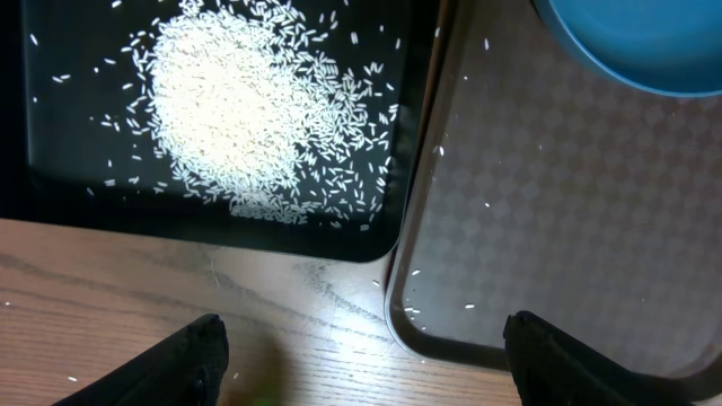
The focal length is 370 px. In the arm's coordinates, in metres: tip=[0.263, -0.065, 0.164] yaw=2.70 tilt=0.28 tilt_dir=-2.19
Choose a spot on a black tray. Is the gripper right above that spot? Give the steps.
Black tray: at (56, 153)
Going straight down, the gripper lands at: (350, 207)
Offset right in the image ≈ -0.202 m
Offset up in the image ≈ 0.037 m
Image right, in the arm's axes = (cos(yaw), sin(yaw)) = (cos(2.70), sin(2.70)) = (-0.904, 0.427)
Image up, in the arm's axes = (-sin(yaw), cos(yaw)) = (-0.427, -0.904)
Move = offset right × image right + offset up × image up = -0.202 × (-0.904, 0.427) + 0.037 × (-0.427, -0.904) = (0.167, -0.120) m
New position = tip + move = (0.263, -0.065) + (0.167, -0.120) = (0.430, -0.185) m
Length of the move = √(0.167² + (-0.120)²) = 0.206 m
Lined up (within 0.02 m)? 0.206 ≥ 0.02, so no
